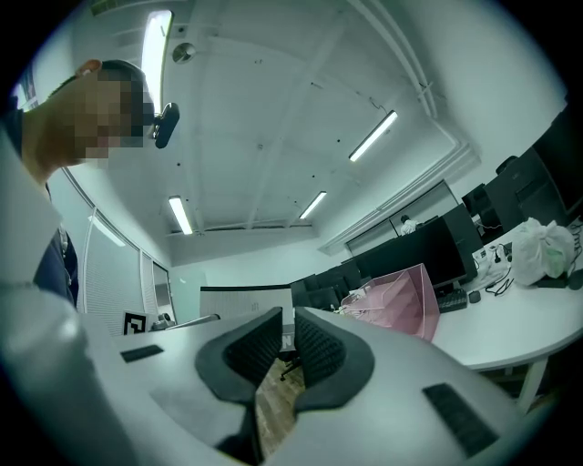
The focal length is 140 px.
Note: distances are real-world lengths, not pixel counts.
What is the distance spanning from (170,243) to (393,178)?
5.798 meters

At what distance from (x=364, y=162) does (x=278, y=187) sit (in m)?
2.325

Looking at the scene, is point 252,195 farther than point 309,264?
No

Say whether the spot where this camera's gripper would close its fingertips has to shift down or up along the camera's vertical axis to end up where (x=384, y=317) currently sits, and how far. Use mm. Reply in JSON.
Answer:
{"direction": "down", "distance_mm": 245}

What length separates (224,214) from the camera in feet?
11.136

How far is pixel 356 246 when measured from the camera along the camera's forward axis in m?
4.129

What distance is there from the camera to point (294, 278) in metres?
3.867

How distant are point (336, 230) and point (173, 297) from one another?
4838 mm

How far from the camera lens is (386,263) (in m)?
0.713

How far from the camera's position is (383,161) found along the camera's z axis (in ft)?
9.160

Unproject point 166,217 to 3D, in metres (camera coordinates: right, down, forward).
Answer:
(-3.003, -0.411, 2.596)

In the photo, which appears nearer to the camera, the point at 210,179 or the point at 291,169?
the point at 210,179

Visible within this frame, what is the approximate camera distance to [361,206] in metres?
3.514

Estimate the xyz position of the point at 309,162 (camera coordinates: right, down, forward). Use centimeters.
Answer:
(37.1, -156.6, 278.5)

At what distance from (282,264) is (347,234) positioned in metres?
2.123

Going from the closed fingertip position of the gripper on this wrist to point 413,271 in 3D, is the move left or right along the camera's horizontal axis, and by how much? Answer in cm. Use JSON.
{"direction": "right", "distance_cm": 59.5}

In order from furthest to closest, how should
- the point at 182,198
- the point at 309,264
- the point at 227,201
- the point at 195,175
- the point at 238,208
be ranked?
the point at 309,264 → the point at 238,208 → the point at 227,201 → the point at 182,198 → the point at 195,175

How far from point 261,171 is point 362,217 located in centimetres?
266.3

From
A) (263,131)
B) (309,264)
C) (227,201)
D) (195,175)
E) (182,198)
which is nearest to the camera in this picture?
(263,131)

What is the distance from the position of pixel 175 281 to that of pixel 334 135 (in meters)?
4.760

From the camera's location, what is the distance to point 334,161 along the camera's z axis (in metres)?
2.945

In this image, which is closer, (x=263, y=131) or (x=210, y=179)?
(x=263, y=131)

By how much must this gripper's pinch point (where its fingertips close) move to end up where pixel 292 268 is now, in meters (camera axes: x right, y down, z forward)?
(0.026, 0.973, 3.877)

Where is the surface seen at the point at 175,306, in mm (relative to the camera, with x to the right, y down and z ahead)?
(-2677, 1654, 2375)

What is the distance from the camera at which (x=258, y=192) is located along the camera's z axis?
296.8cm

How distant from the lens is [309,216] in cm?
477.1

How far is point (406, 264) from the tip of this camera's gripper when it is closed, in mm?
807
